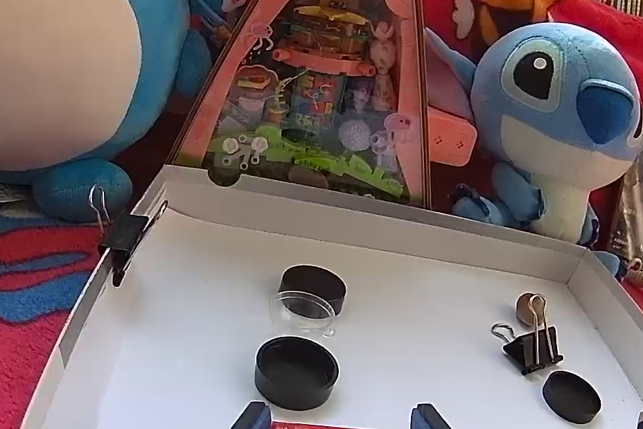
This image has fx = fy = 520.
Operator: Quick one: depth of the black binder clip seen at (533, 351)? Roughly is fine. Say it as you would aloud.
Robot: twenty-seven centimetres
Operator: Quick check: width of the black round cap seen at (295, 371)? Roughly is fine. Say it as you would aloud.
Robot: three centimetres
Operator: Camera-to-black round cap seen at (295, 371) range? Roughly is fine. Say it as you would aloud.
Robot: twenty-one centimetres
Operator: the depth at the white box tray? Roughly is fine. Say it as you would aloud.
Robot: twenty centimetres
